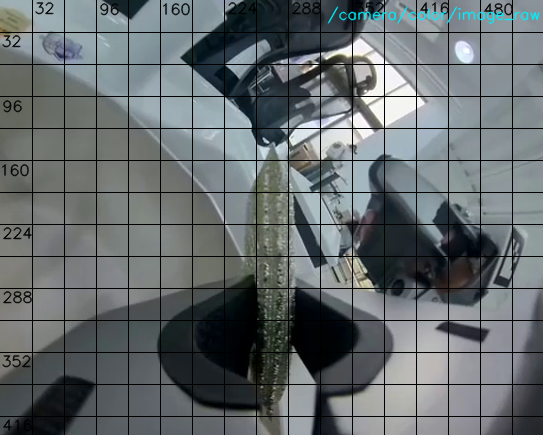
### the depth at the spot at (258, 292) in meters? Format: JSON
{"result_m": 0.089}

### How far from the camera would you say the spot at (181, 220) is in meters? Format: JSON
{"result_m": 0.156}

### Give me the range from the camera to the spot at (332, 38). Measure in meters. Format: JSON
{"result_m": 0.471}

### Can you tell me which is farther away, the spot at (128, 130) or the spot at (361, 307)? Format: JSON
{"result": "spot at (128, 130)"}

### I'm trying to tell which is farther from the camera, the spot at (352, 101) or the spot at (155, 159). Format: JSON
{"result": "spot at (352, 101)"}

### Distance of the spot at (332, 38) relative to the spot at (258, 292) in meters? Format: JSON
{"result_m": 0.855}

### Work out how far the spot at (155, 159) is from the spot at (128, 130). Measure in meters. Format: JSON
{"result_m": 0.034}

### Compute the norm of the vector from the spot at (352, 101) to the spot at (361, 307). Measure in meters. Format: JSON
{"result_m": 1.282}

